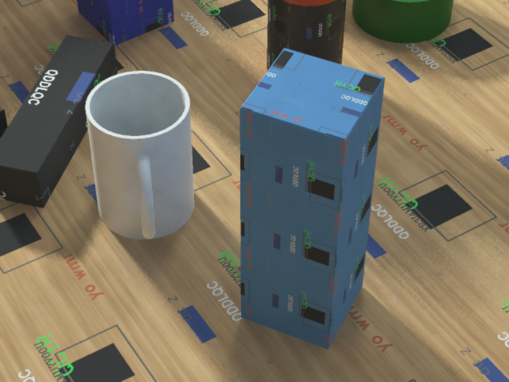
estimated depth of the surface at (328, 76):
29.5 inches
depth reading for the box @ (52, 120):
38.2 inches
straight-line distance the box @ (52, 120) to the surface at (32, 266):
5.2 inches
